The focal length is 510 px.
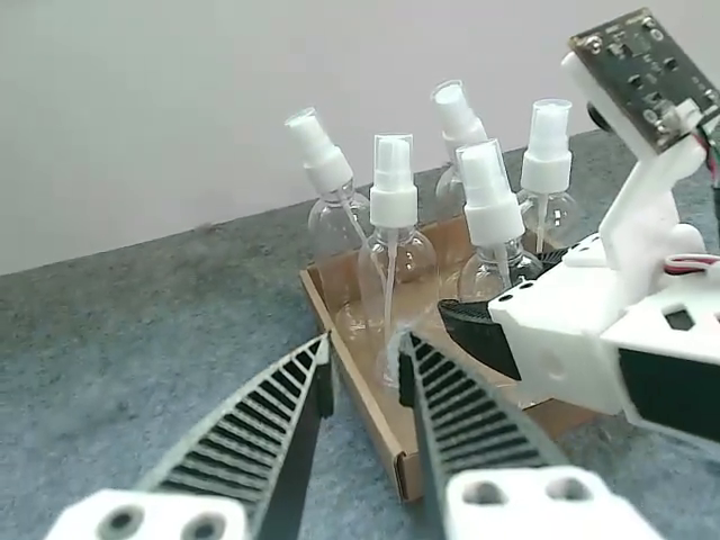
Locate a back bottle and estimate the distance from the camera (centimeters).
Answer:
(456,118), 27.1 centimeters

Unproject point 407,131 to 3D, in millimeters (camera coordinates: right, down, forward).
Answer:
(44, -130, 475)

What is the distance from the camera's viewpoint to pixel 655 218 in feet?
0.537

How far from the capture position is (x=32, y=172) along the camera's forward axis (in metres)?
0.412

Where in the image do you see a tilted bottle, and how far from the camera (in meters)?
(334, 225), 0.291 meters

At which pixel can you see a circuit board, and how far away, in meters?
[641, 70], 0.140 meters

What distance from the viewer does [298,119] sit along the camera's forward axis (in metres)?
0.264

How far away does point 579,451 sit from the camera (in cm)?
25.3

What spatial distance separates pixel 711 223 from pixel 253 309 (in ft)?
1.140

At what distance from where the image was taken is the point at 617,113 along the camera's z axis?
0.451 feet

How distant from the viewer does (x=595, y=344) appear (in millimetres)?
143

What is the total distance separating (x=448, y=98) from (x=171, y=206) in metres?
0.288

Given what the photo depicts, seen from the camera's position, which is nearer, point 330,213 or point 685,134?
point 685,134

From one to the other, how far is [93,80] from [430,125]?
0.928ft

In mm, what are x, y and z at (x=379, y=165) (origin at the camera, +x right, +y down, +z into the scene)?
(9, -48, 234)

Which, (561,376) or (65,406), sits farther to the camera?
(65,406)

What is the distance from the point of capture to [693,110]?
0.461 feet

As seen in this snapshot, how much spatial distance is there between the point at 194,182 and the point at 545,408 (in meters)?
0.343

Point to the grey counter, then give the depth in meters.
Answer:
[136,350], 0.351 meters

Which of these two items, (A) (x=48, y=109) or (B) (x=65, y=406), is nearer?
(B) (x=65, y=406)

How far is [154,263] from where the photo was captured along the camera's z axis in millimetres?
434

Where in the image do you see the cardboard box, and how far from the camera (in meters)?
(317, 302), 0.306 meters
